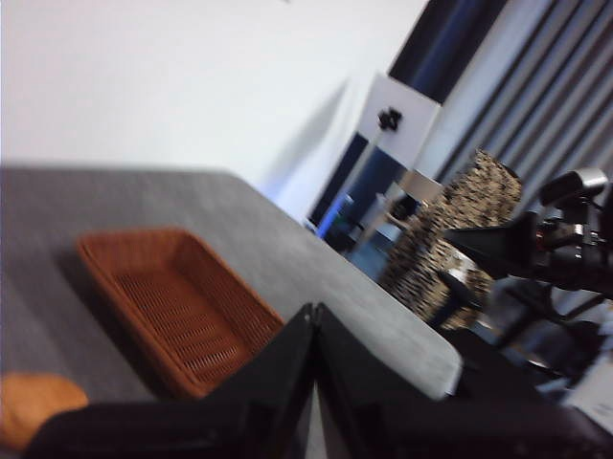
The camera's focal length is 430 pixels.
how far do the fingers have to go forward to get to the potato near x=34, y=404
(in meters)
0.165
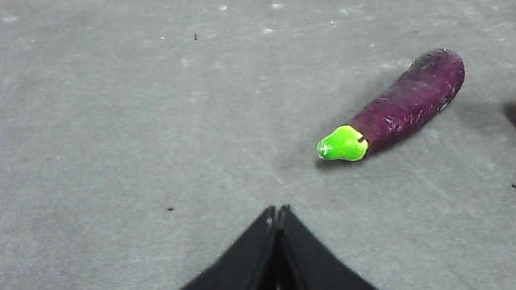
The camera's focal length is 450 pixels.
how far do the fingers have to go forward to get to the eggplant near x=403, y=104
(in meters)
0.186
